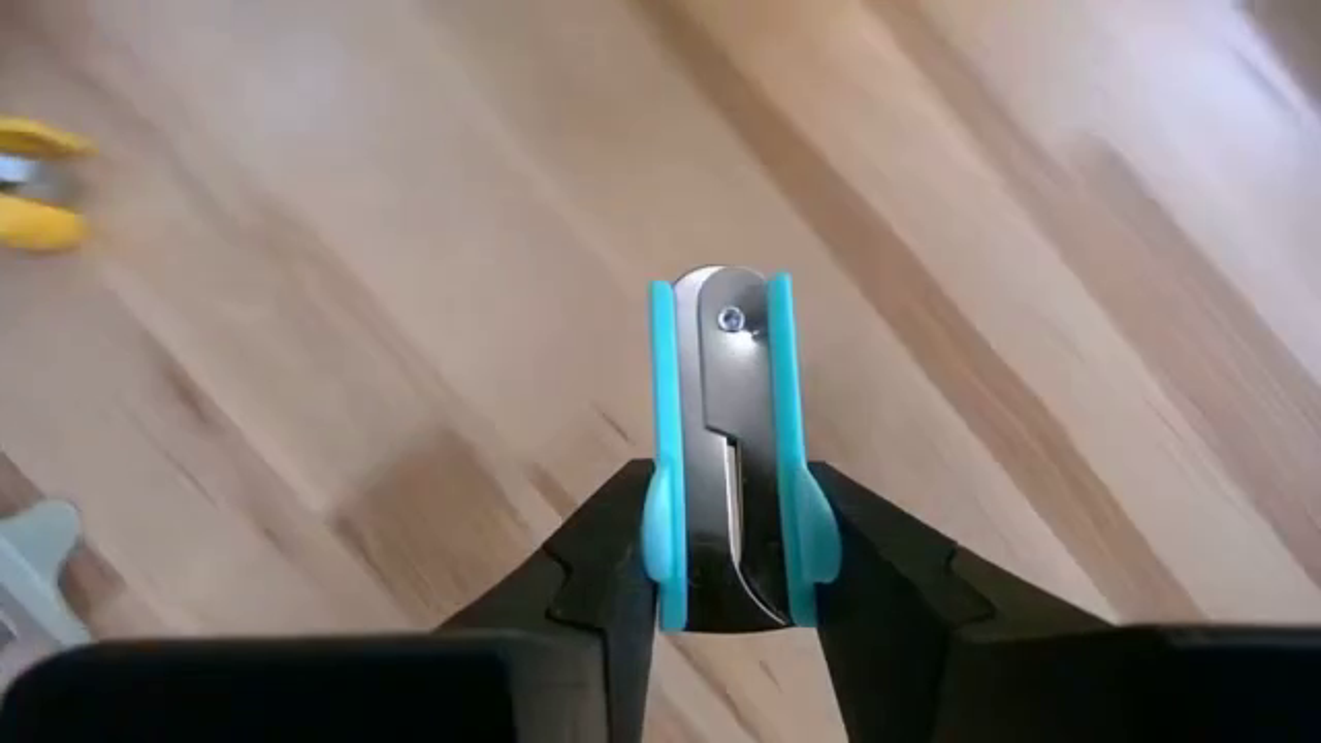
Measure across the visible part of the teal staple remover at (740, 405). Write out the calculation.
Real span ≈ 5.4 cm
Edges: (740, 269), (740, 630)
Span in the image = 630 − 269 = 361 px
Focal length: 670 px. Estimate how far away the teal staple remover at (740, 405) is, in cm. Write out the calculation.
Depth = focal length × real span / span in the image = 670 × 5.4 / 361 = 10.0 cm
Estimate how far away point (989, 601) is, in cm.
6.2
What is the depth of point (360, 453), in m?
0.16
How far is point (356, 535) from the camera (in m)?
0.16
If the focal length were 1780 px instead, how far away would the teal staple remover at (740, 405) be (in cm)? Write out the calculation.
Depth = focal length × real span / span in the image = 1780 × 5.4 / 361 = 26.6 cm
